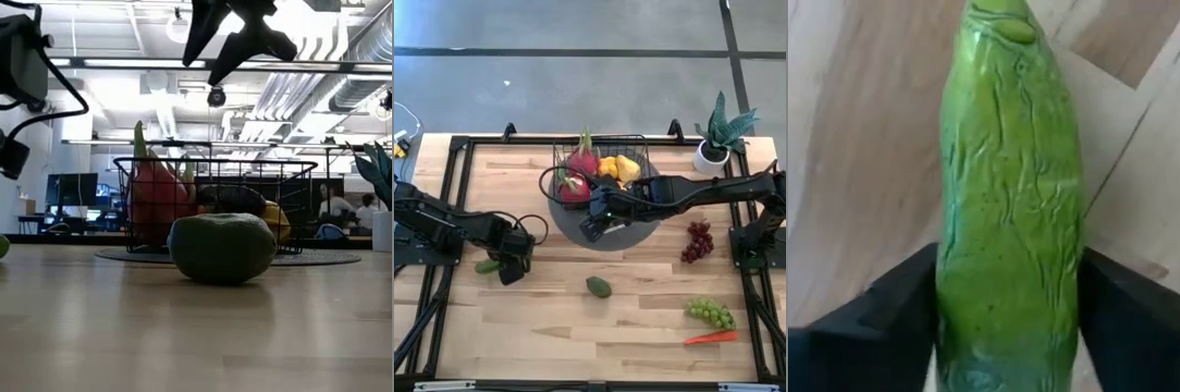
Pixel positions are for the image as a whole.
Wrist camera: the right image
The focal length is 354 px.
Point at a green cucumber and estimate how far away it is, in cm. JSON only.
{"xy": [1009, 196], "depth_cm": 7.2}
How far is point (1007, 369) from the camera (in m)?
0.08
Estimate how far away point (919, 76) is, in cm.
9.0
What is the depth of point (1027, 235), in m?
0.07
